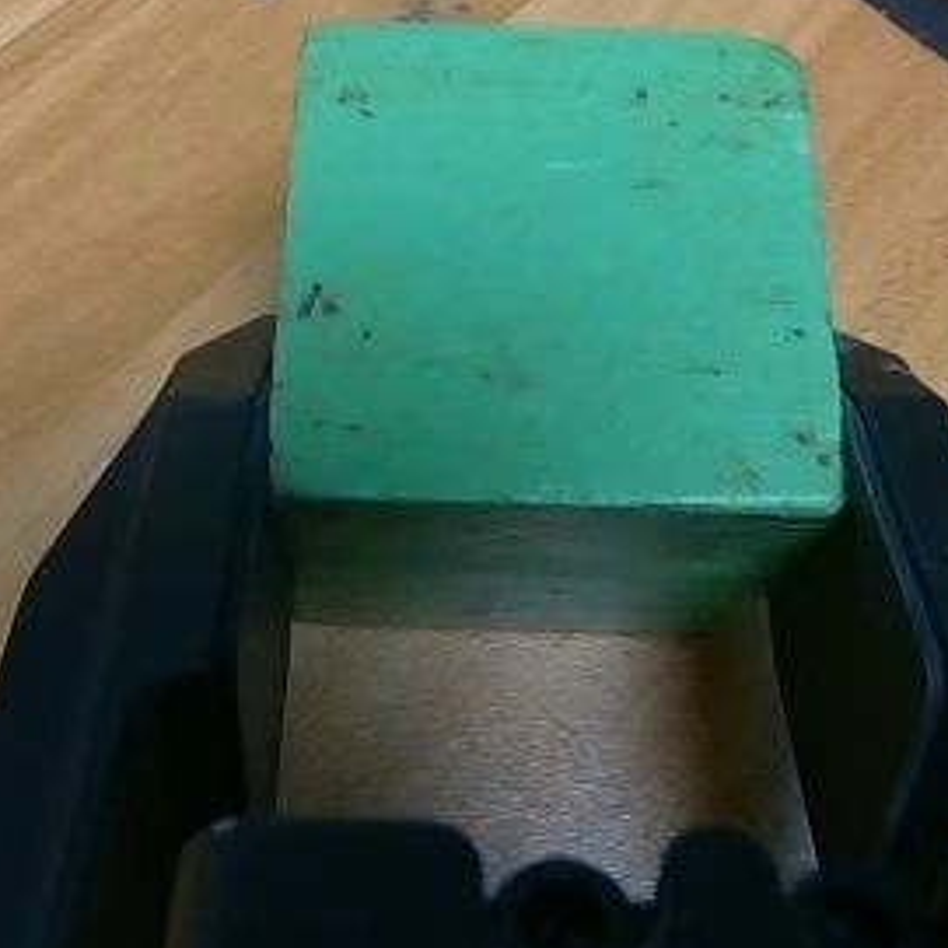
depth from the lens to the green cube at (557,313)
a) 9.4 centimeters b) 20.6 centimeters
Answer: a)
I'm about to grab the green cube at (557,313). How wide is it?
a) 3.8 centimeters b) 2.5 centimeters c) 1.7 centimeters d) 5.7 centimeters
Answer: a)
